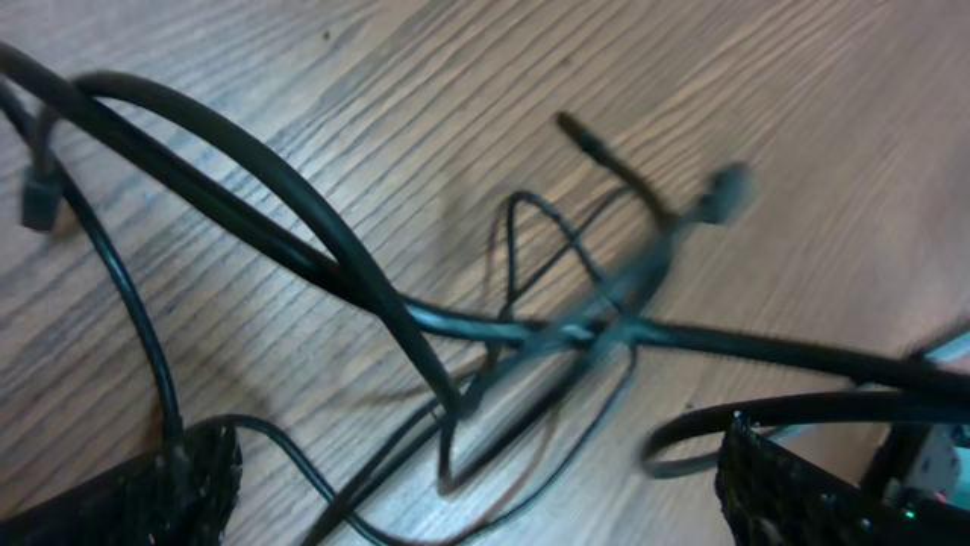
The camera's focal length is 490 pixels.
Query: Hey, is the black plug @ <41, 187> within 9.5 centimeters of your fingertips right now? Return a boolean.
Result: false
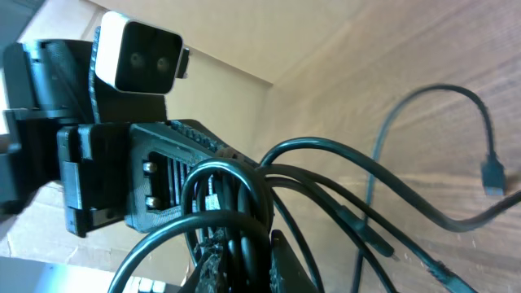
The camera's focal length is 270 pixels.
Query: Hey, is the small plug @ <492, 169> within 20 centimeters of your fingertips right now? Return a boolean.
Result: false
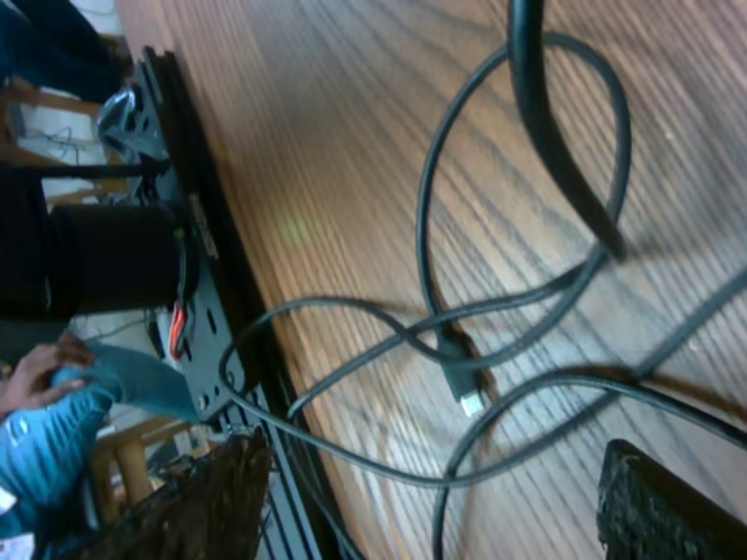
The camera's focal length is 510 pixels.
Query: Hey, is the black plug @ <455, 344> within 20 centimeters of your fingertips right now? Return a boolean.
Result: true
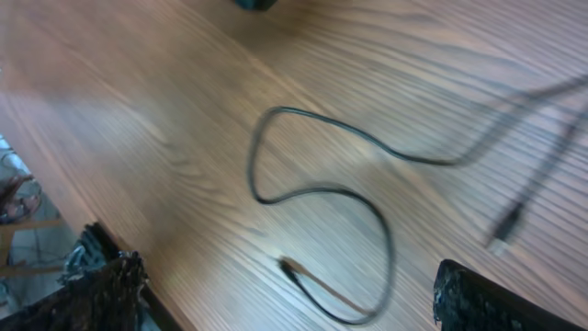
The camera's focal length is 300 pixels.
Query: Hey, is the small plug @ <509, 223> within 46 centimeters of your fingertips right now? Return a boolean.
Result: true
